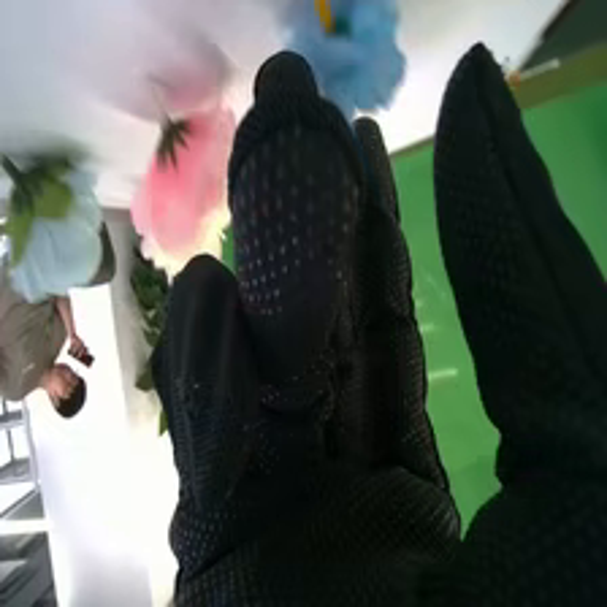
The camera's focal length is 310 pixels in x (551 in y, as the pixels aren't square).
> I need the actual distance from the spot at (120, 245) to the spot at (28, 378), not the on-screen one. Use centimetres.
94
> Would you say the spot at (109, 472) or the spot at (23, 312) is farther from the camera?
spot at (109, 472)
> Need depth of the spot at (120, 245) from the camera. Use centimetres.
270
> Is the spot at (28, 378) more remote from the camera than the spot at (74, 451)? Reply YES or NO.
NO.
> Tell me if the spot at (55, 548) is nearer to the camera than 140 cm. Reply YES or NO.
NO.
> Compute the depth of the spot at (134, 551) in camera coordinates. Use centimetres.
274
